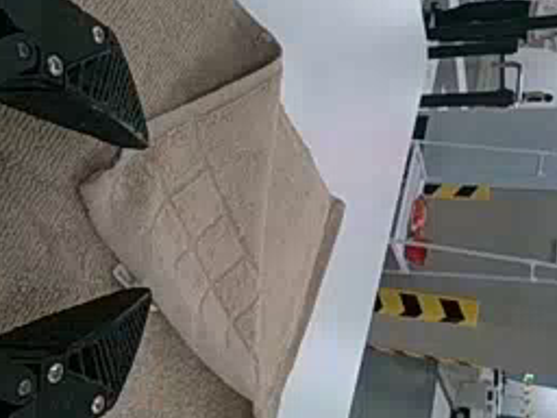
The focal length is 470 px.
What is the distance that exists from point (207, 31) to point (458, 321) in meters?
2.054

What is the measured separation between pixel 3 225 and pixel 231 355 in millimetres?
133

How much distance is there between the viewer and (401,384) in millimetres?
4344

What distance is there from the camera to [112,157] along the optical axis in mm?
226

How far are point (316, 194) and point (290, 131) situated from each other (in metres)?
0.069

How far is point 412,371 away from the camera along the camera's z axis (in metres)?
4.782

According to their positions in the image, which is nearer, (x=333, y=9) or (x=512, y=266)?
(x=333, y=9)

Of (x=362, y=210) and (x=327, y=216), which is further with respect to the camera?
(x=362, y=210)

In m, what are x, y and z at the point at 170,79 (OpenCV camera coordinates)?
(-0.055, -0.067, 0.252)

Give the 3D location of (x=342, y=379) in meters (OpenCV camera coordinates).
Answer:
(0.069, 0.182, 0.495)

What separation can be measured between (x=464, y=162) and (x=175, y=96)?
2.423 meters

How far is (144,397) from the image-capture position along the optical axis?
23.9 centimetres

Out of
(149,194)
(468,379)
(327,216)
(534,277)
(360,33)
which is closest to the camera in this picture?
(149,194)

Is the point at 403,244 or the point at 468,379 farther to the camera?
the point at 468,379

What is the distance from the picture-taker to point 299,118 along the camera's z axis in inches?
15.15

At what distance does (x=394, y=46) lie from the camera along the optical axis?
1.981 feet

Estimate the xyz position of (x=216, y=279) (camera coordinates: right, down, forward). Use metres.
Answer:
(-0.033, 0.038, 0.256)

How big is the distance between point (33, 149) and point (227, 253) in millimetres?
108

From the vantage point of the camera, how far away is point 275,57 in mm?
303

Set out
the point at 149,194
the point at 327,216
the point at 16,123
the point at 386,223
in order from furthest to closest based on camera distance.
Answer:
the point at 386,223
the point at 327,216
the point at 149,194
the point at 16,123

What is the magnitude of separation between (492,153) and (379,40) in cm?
210.3

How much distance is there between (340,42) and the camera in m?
0.453

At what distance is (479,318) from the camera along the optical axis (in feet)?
6.544
